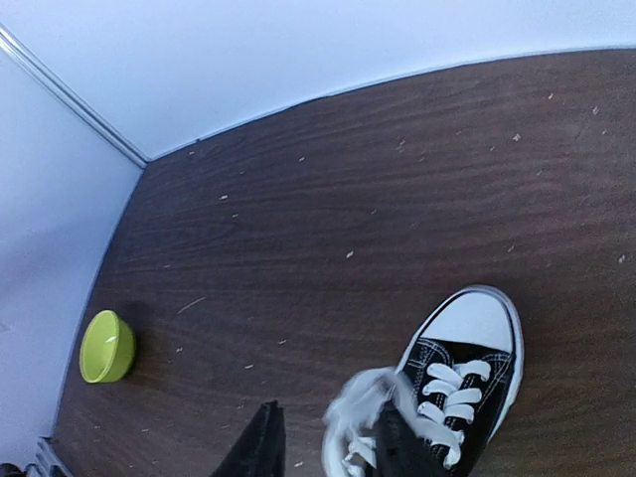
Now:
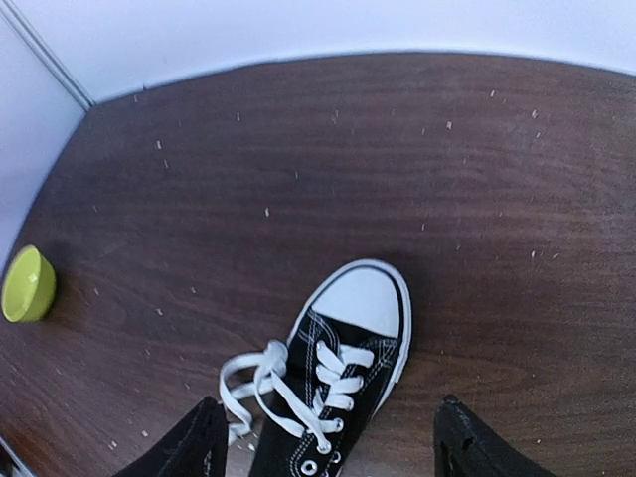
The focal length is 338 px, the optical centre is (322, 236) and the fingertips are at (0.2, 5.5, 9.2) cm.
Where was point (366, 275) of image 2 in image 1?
[473, 298]
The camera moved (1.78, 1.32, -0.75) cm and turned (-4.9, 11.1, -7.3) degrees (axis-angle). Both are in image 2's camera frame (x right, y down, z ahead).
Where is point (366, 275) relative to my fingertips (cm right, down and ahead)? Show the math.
Match in image 1: (473, 298)
Lens distortion: too large to triangulate
Estimated depth ≈ 25.0 cm
Right of the camera = (x - centre x) * depth / focal length = (366 - 322) * 25.0 / 338 = 3.3 cm
Down from the camera = (y - centre y) * depth / focal length = (275 - 236) * 25.0 / 338 = 2.9 cm
Offset = (right, down, depth) - fingertips = (3.3, 2.9, 25.0) - (0.2, 5.5, 9.2) = (3.1, -2.6, 15.8) cm
Between the fingers? no
